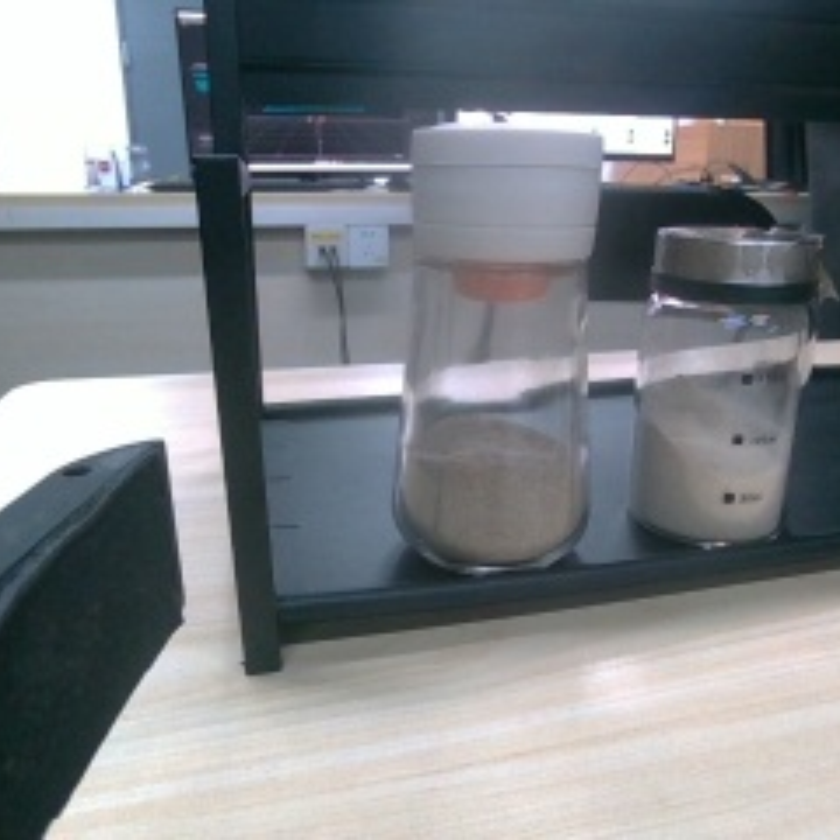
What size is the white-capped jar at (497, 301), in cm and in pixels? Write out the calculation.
Physical span ≈ 15.4 cm
Edge pixels: (487, 569), (505, 129)
Apparent span = √((505 - 487)² + (569 - 129)²) = 440 px
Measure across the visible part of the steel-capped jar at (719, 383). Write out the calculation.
Physical span ≈ 6.6 cm
Edge pixels: (638, 371), (801, 396)
Apparent span = √((801 - 638)² + (396 - 371)²) = 165 px
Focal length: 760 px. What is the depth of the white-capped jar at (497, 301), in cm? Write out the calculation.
Distance from the camera = focal length × physical span / apparent span = 760 × 15.4 / 440 = 26.6 cm
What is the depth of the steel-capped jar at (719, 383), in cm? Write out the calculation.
Distance from the camera = focal length × physical span / apparent span = 760 × 6.6 / 165 = 30.4 cm
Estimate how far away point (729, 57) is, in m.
0.44
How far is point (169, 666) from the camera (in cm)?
26.0
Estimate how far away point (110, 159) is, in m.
1.66
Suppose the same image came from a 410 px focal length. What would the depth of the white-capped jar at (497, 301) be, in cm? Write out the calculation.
Distance from the camera = focal length × physical span / apparent span = 410 × 15.4 / 440 = 14.3 cm
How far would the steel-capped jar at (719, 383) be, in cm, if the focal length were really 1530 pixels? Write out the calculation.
Distance from the camera = focal length × physical span / apparent span = 1530 × 6.6 / 165 = 61.2 cm
